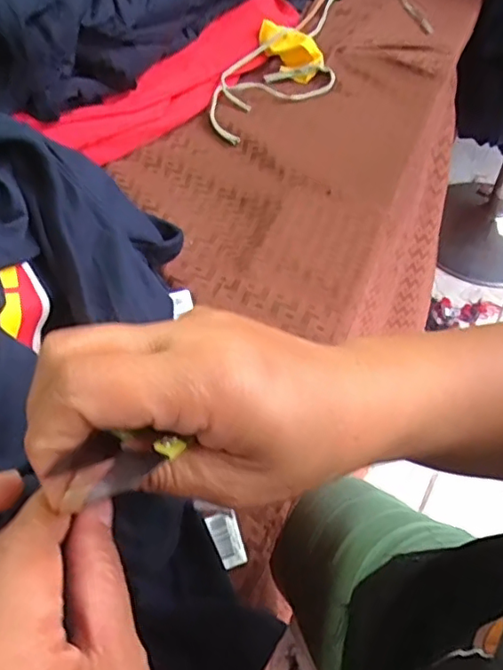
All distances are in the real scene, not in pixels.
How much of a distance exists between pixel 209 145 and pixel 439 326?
85.8 cm

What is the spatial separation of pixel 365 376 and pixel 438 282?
1.237 meters

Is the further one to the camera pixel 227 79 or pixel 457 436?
pixel 227 79

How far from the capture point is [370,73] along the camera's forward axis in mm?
736

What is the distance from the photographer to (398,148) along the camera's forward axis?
2.002 ft

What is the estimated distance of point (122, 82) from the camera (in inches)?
23.68

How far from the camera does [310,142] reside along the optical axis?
62.5 centimetres

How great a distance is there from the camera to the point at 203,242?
53.9 centimetres

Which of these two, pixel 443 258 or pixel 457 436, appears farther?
pixel 443 258

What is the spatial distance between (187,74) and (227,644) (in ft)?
2.016

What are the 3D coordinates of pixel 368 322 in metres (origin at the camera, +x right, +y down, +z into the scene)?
(0.129, -0.014, 0.636)

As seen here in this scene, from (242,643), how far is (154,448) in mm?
184

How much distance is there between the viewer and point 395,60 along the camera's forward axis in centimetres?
75.0

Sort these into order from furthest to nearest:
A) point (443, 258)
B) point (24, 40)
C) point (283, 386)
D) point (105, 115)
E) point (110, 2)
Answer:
point (443, 258), point (105, 115), point (110, 2), point (24, 40), point (283, 386)

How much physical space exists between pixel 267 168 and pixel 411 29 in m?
0.401

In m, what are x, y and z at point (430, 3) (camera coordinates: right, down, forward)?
(0.263, -0.486, 0.854)

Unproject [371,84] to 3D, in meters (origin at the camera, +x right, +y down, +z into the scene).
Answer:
(0.149, -0.308, 0.716)

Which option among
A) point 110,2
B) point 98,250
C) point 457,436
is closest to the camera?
point 457,436

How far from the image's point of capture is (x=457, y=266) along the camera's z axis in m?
1.389

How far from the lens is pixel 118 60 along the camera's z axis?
1.924ft

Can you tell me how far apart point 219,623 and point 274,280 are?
0.885 ft

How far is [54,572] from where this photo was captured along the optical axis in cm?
15.7

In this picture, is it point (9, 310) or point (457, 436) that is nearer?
point (457, 436)
